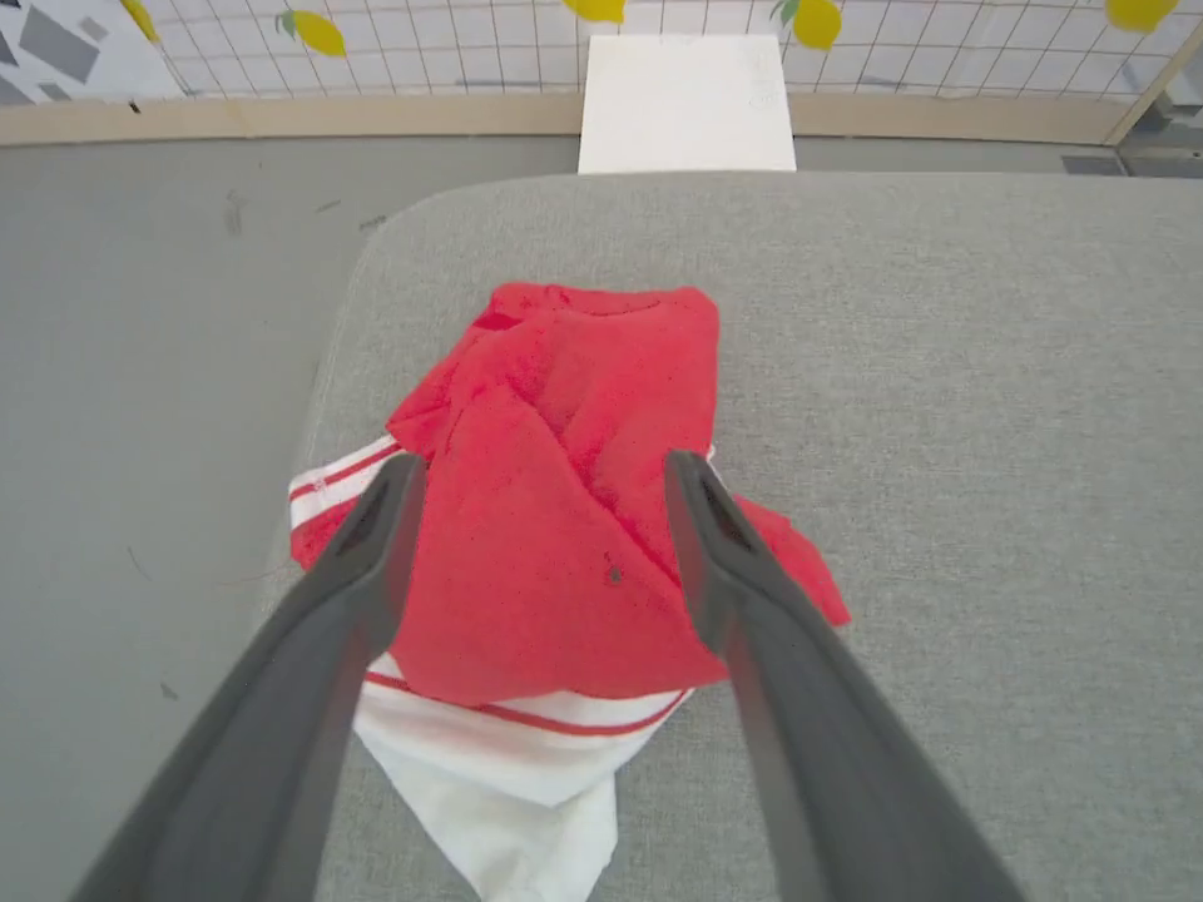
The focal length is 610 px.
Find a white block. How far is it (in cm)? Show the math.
Position in the image: (686, 103)
Opposite edges: (584, 104), (787, 101)
Size in pixels = sqrt((787 - 584)**2 + (104 - 101)**2) = 203 px
True size ~ 21.3 cm
Distance = focal length * true size / size in pixels = 610 * 21.3 / 203 = 64.0 cm
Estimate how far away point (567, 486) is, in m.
0.178
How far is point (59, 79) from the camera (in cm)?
83.8
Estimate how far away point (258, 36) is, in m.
0.752
